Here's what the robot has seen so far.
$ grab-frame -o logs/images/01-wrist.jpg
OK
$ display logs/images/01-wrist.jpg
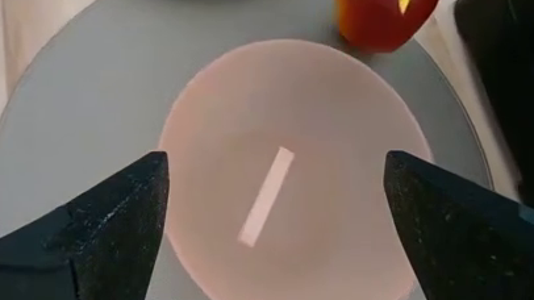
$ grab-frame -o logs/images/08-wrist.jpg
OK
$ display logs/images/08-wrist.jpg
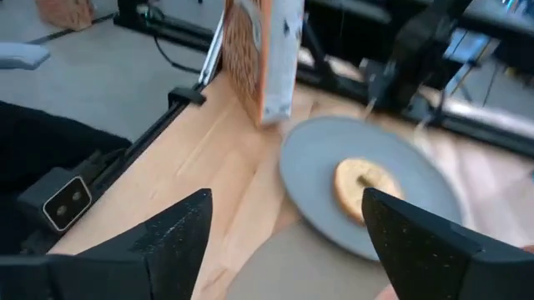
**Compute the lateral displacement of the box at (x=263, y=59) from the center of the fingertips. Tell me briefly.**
13 mm left to line up with the box at (x=263, y=59).

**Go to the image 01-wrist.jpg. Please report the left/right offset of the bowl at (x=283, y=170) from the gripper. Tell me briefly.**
Around 20 mm right.

